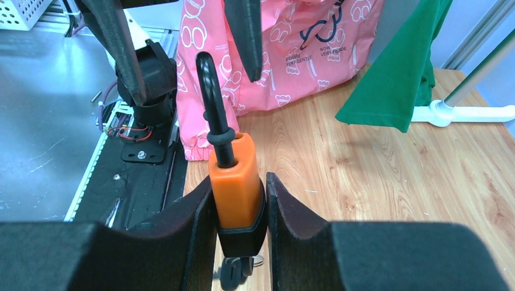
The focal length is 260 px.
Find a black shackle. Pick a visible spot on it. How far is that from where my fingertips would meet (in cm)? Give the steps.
Where the fingertips would meet: at (244, 178), depth ≈ 14.9 cm
Black shackle: at (209, 91), depth ≈ 9.1 cm
Forward = object depth - fingertip depth = 9.1 - 14.9 = -5.8 cm
Right of the fingertips ≈ -1.0 cm
Down from the fingertips ≈ -3.8 cm
Distance = √(forward² + right² + down²) = √((-5.8)² + (-1.0)² + (-3.8)²) = 7.0 cm
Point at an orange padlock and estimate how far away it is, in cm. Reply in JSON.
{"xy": [235, 176], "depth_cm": 9.9}
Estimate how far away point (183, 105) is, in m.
0.413
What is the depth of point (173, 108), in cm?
50.2
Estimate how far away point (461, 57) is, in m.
0.713
